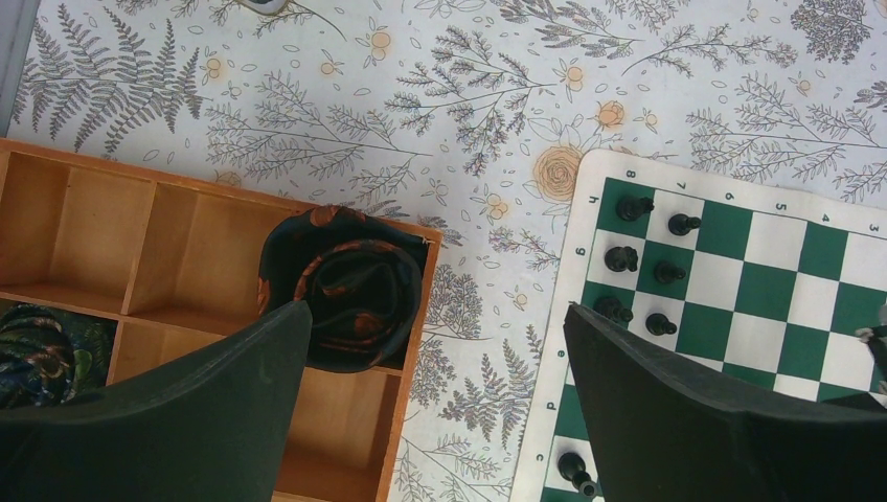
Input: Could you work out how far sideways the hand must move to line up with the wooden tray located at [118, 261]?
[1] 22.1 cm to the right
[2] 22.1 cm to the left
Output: 2
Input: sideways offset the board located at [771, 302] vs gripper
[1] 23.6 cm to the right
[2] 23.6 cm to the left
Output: 1
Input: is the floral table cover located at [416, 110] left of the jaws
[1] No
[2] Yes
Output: 2
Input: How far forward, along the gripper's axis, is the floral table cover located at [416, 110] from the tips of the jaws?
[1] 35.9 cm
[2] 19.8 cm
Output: 2
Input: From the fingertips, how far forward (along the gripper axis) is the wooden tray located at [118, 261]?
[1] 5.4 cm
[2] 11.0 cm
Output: 2
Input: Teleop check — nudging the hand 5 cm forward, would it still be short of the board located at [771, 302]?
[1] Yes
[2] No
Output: 1
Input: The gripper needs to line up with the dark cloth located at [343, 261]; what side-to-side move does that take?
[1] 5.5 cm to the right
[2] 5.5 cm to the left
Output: 2
